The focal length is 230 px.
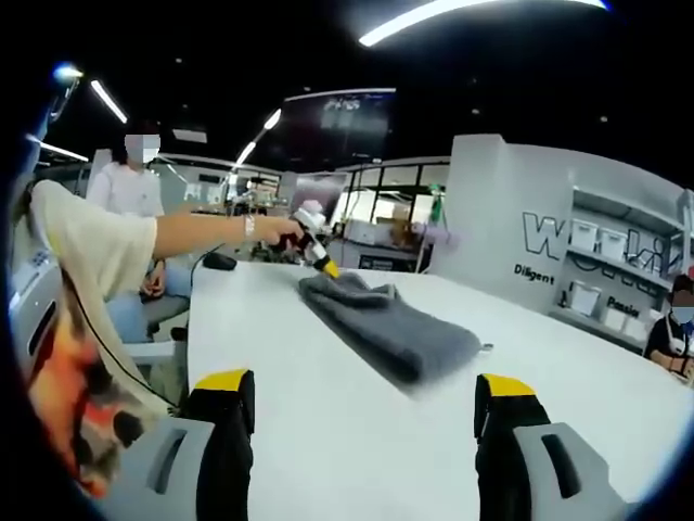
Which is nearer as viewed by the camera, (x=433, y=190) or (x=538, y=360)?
(x=538, y=360)

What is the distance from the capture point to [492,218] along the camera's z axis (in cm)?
239.3

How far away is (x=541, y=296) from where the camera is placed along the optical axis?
194.3 cm

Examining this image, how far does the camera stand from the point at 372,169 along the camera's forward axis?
4.830 metres

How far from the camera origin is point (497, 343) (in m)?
0.408

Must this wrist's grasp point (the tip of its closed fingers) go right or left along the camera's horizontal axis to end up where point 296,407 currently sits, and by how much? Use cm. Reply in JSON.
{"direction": "left", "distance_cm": 6.8}

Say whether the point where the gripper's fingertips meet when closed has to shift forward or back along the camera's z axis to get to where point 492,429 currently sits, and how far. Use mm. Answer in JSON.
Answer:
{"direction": "back", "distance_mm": 66}

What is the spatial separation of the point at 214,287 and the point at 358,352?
31.4 cm

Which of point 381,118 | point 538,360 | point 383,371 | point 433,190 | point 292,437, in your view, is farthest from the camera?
point 433,190

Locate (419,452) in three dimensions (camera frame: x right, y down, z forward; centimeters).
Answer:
(5.0, 15.2, 14.4)

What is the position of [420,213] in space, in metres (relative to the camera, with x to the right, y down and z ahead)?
(1.086, -1.039, 3.932)

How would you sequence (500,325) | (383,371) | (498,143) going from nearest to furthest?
(383,371), (500,325), (498,143)

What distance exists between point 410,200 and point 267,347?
13.923 feet

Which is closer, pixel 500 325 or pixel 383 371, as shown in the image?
pixel 383 371

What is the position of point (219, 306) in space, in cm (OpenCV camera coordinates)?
(-23.0, 5.8, 32.4)

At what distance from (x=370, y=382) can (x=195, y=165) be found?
6.721m

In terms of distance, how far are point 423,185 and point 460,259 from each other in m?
1.883

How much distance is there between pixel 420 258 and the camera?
2689 mm

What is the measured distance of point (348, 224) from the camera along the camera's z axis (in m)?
2.571

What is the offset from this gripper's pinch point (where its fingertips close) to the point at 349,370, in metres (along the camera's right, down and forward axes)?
(-0.023, 0.063, 0.128)

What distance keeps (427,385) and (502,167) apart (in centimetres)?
299.7

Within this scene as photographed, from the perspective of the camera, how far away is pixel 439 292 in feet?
2.669

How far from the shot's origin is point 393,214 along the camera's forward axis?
4389 millimetres

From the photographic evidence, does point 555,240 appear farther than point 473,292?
Yes

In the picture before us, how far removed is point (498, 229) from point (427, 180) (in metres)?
1.901

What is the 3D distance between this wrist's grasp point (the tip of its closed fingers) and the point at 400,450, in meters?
0.097

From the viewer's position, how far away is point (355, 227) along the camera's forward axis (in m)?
2.501
